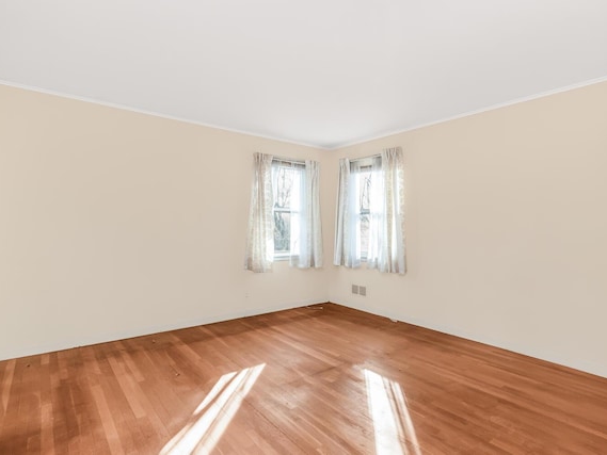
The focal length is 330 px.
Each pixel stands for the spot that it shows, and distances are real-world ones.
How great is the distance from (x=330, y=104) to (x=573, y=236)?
2628 millimetres

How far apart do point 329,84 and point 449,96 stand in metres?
1.24

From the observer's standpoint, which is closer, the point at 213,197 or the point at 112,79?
the point at 112,79

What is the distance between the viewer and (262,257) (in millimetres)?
4543

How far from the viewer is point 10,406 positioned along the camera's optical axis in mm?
2335

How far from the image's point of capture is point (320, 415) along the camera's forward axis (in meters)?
2.21

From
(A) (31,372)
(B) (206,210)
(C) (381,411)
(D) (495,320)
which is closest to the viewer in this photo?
(C) (381,411)

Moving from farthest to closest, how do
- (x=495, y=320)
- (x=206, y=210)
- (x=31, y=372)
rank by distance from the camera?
(x=206, y=210) → (x=495, y=320) → (x=31, y=372)

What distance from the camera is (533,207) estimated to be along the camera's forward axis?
3157 millimetres

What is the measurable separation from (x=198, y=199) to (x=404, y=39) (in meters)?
2.95

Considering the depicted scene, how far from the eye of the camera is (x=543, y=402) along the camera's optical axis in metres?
2.33

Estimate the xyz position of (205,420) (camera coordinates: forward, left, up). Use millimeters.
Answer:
(2170, 639, -1260)

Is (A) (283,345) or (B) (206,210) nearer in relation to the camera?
(A) (283,345)

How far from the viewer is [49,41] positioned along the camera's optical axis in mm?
2386

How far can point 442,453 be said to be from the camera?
71.5 inches

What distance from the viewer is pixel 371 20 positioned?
2.04 metres

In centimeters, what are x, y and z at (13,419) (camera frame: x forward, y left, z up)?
(219, 187, -124)

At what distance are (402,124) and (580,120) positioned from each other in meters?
1.78

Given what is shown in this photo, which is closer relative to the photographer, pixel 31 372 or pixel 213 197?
pixel 31 372

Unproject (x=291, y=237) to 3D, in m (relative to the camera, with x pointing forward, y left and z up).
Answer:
(5.09, 0.18, -0.15)

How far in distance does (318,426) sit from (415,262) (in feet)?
8.66

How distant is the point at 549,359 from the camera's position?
9.94ft

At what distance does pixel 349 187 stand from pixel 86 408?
12.8 feet
